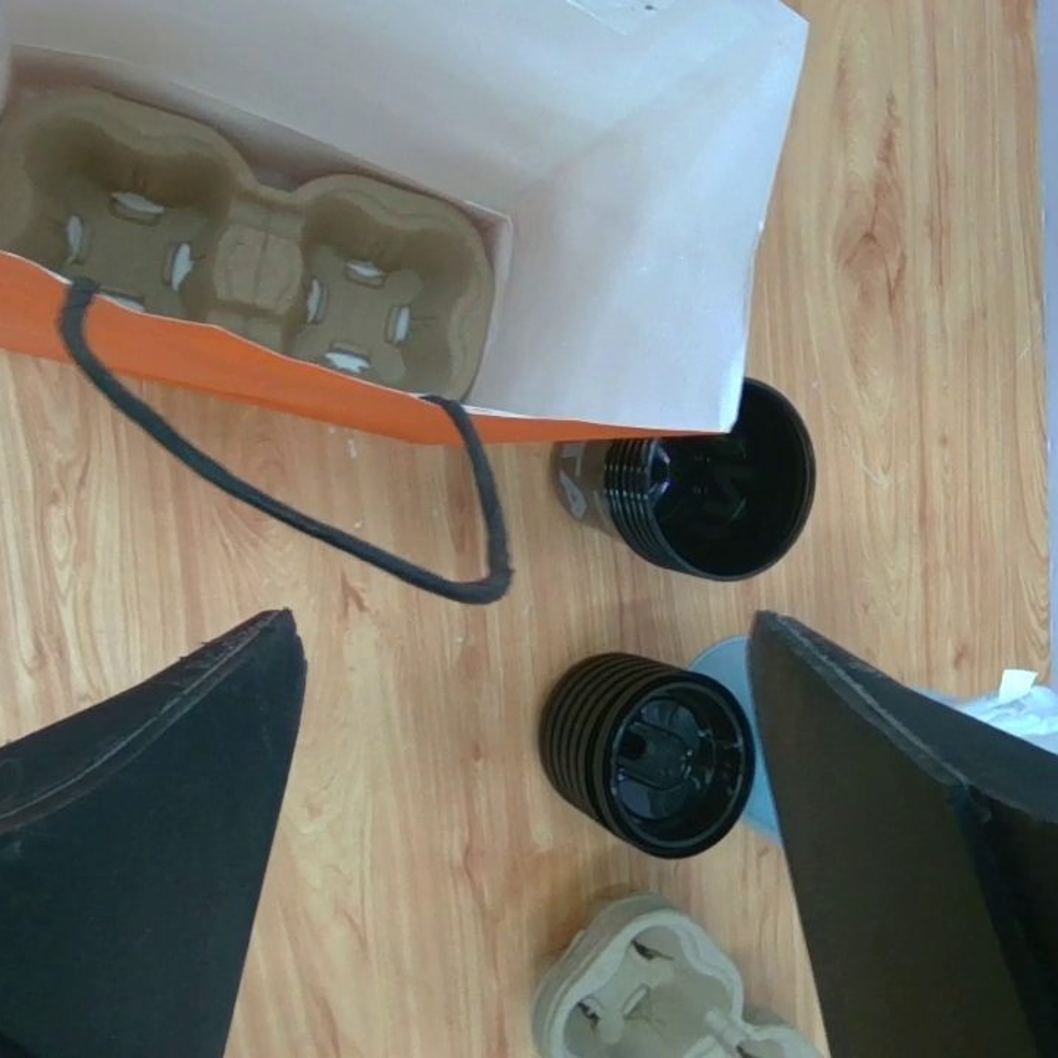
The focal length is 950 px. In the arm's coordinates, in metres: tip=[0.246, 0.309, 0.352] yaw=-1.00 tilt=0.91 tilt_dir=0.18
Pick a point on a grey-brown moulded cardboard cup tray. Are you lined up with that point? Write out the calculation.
Grey-brown moulded cardboard cup tray: pixel (337, 266)
Going straight down, the gripper lands at: (229, 522)
Error right in the image ≈ 0.053 m
Error up in the image ≈ 0.124 m
Image right, in the arm's axes = (cos(yaw), sin(yaw)) = (cos(-1.00), sin(-1.00)) = (0.540, -0.841)
Image up, in the arm's axes = (-sin(yaw), cos(yaw)) = (0.841, 0.540)
Move = error right · image right + error up · image up = 0.053 · (0.540, -0.841) + 0.124 · (0.841, 0.540) = (0.133, 0.022) m
New position = tip + move = (0.246, 0.309) + (0.133, 0.022) = (0.379, 0.331) m
Distance to move = √(0.133² + 0.022²) = 0.135 m
Lined up (within 0.02 m)? 0.135 ≥ 0.02, so no
